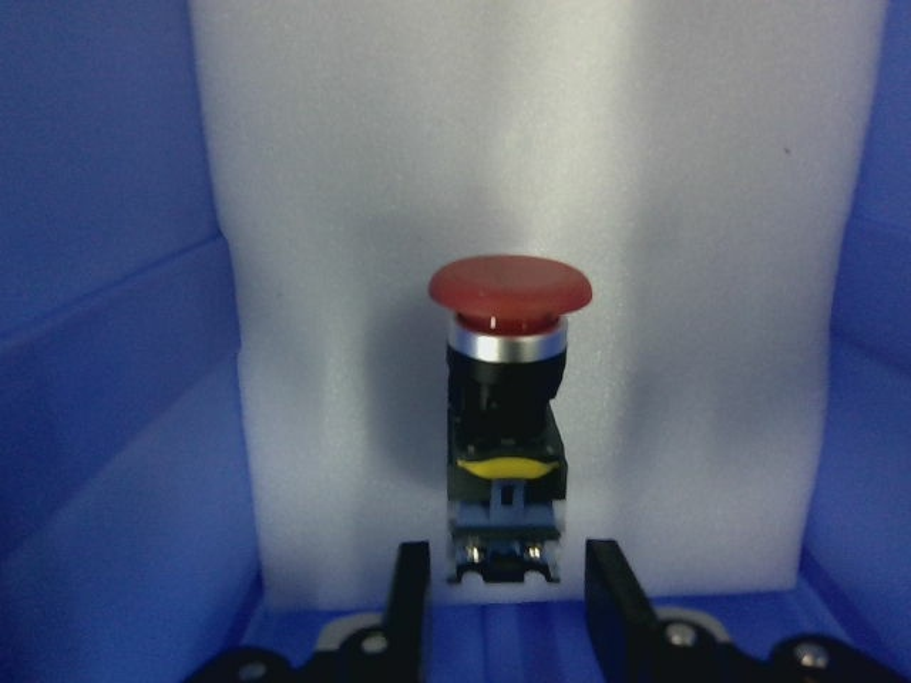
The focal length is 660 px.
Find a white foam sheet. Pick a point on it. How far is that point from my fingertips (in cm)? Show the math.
Where the fingertips would meet: pixel (507, 579), depth ≈ 16.0 cm
White foam sheet: pixel (665, 148), depth ≈ 17.4 cm
Forward = object depth - fingertip depth = 17.4 - 16.0 = 1.4 cm
Right of the fingertips ≈ 4.3 cm
Down from the fingertips ≈ -10.8 cm
Distance = √(forward² + right² + down²) = √(1.4² + 4.3² + (-10.8)²) = 11.7 cm
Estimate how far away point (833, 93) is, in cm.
16.9
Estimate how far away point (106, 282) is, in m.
0.126
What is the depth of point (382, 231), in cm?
18.0
